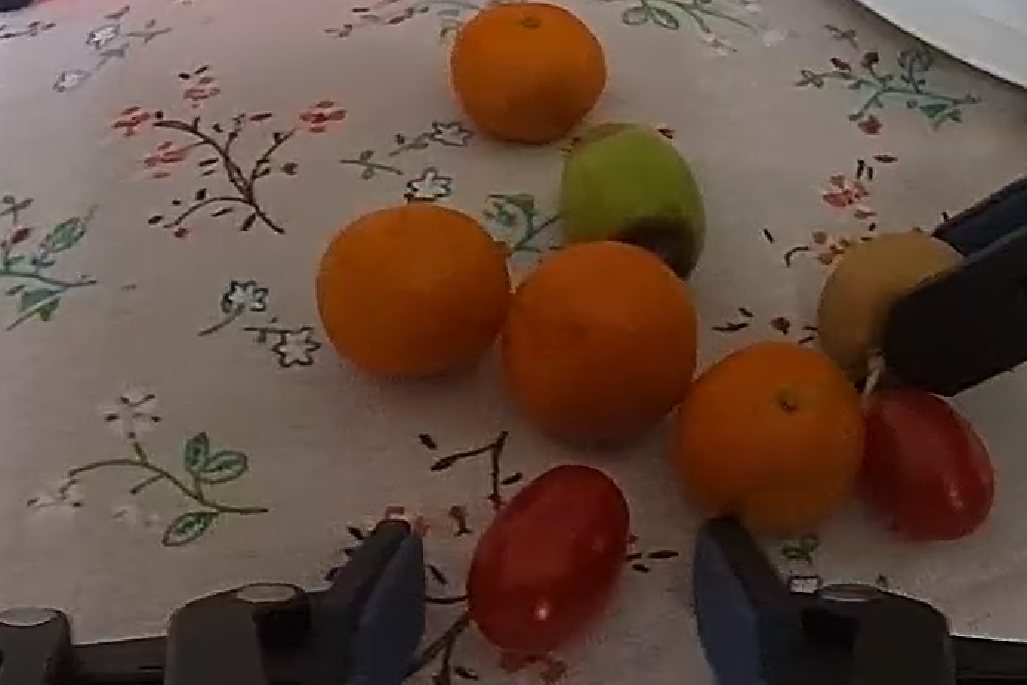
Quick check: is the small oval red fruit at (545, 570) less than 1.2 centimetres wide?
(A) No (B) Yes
(A)
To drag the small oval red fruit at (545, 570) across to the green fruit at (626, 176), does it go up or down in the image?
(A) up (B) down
(A)
